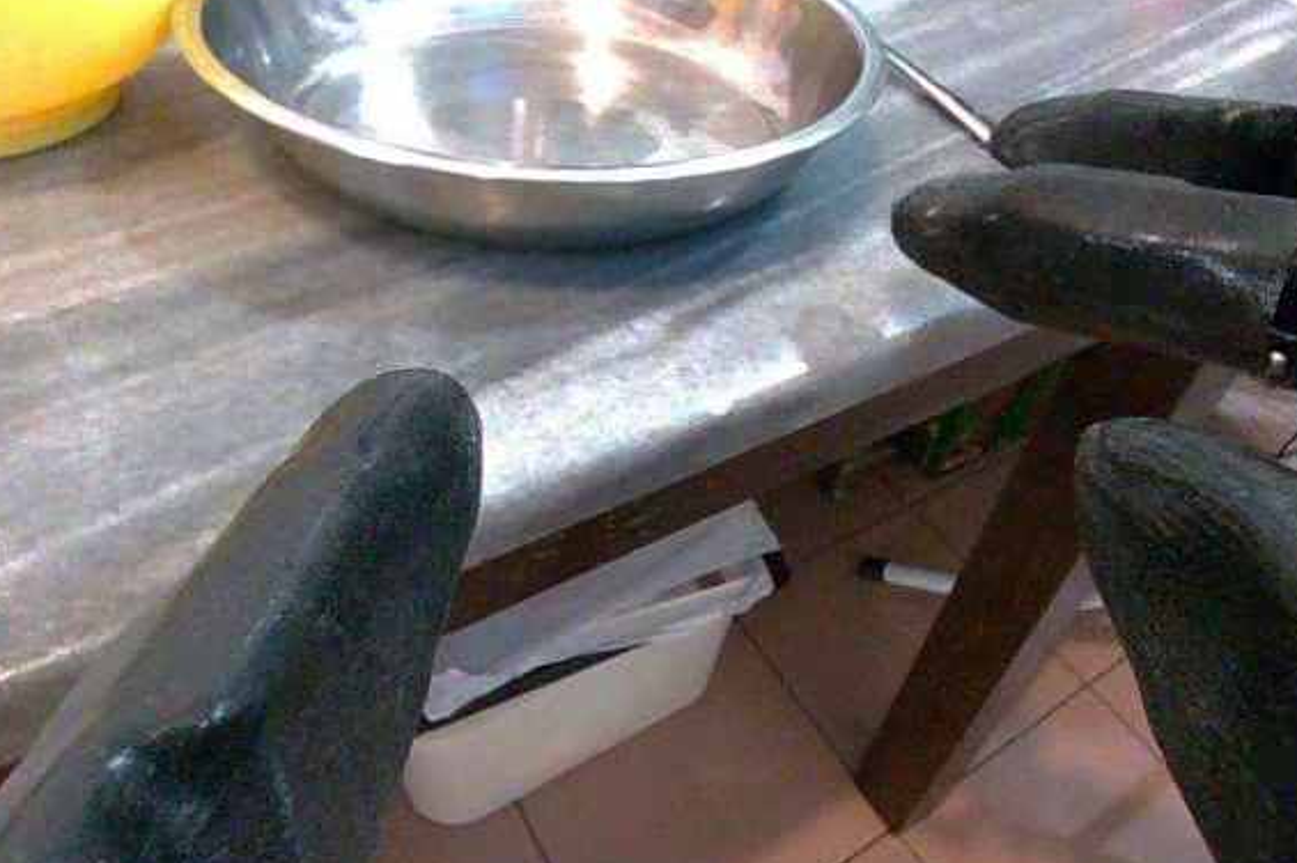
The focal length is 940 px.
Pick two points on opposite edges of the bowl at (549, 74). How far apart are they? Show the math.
True size ≈ 15.1 cm
Edge pixels: (182, 52), (876, 95)
Apparent size = sqrt((876 - 182)^2 + (95 - 52)^2) = 695 px
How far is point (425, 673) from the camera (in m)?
0.09
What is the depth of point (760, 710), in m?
0.92
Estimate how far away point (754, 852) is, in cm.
82.6
